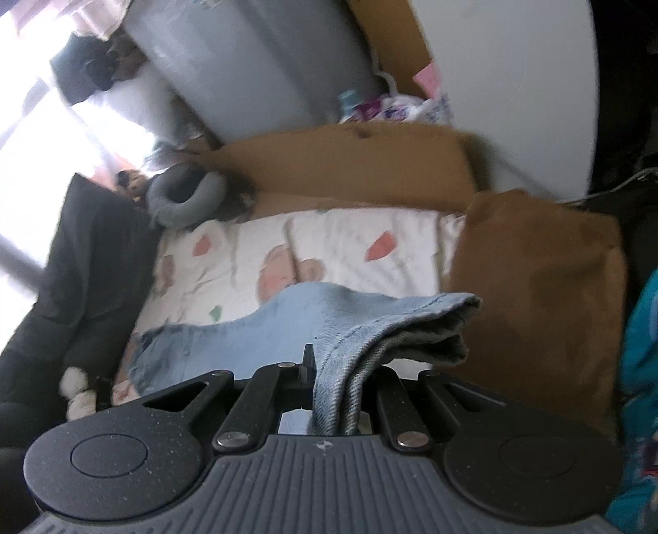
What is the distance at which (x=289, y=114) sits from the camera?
0.672 m

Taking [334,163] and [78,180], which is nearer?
[334,163]

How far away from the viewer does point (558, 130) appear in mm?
312

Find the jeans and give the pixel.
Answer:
(370,325)

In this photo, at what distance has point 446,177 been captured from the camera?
1.630 ft

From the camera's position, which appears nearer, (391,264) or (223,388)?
(223,388)

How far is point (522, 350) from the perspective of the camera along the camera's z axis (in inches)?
12.18

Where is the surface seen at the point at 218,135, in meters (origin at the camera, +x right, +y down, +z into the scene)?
(-0.338, -0.440, 0.846)

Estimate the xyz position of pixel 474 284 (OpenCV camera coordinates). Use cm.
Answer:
(19.5, 1.2, 36.1)

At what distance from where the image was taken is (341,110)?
26.79 inches

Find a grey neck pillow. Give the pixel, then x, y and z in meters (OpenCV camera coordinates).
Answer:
(185, 197), at (-0.486, -0.268, 0.955)

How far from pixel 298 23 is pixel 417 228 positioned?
54.4 cm

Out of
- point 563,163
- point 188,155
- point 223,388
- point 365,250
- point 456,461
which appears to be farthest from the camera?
point 188,155

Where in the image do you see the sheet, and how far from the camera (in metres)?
[350,242], 0.673 metres

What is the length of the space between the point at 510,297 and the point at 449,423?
1.120 ft

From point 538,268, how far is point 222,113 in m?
0.847

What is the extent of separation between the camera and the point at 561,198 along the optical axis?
0.400 m

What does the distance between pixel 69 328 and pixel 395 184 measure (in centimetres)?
112.8

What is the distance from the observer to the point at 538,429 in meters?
0.049

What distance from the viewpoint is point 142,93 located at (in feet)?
2.294
